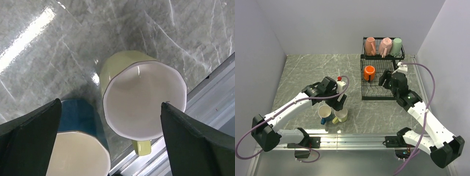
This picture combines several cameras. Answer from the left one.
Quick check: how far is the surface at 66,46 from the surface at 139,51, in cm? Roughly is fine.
10 centimeters
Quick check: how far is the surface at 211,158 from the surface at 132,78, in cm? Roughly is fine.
23 centimeters
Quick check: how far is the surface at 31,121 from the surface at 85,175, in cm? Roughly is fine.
14 centimeters
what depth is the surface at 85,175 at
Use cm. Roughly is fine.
21 centimeters
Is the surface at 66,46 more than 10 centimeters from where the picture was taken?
yes
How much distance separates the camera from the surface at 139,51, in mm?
275 millimeters
